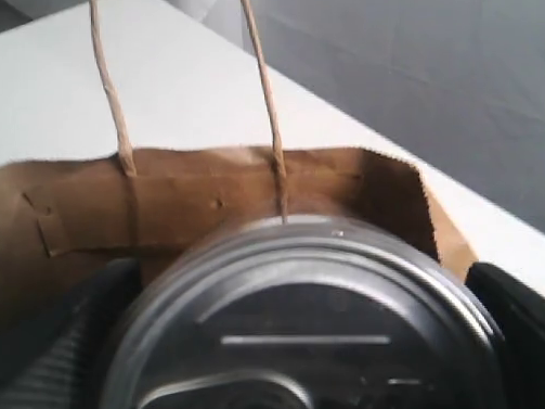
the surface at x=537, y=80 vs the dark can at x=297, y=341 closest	the dark can at x=297, y=341
